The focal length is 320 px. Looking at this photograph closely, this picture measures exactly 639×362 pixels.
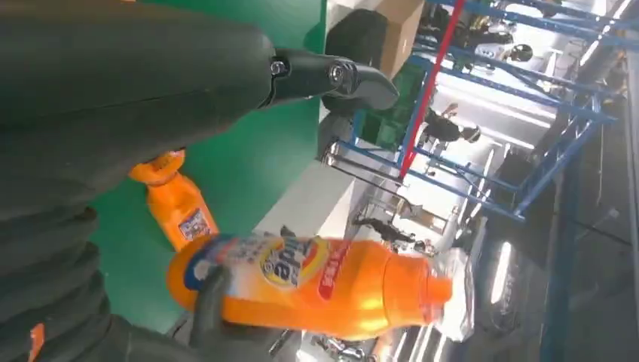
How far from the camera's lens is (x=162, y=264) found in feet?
1.966

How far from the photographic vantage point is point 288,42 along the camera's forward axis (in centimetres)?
68.4

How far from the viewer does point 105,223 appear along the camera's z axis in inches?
17.58
